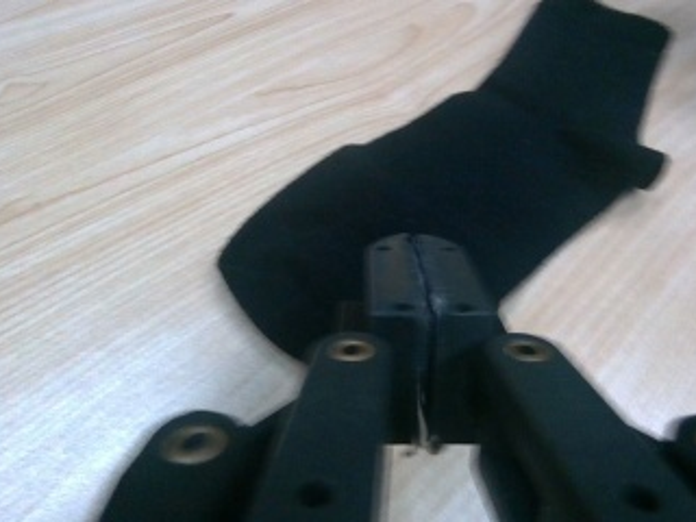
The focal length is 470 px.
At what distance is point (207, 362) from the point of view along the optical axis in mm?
145

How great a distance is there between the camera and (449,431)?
0.261ft

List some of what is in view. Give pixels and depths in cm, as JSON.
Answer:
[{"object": "sock", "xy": [470, 172], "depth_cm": 18.9}]

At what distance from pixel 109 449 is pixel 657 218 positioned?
21.4 centimetres

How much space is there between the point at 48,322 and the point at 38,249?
0.096 feet

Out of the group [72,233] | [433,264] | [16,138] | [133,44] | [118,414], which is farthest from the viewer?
[133,44]

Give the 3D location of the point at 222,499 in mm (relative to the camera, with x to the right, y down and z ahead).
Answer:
(-14, 27, 53)

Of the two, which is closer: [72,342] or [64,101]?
[72,342]

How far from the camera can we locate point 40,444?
0.425 ft

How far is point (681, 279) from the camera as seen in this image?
17.5 centimetres

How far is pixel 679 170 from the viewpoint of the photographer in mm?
207

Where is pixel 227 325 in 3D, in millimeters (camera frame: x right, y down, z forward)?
(-38, 20, 152)

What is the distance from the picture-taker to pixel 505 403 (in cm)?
6.5

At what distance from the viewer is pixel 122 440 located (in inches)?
5.18

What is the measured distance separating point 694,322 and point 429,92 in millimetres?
146

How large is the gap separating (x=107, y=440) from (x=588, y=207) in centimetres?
18.7

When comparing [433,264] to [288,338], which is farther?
[288,338]

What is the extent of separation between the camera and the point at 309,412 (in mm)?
60
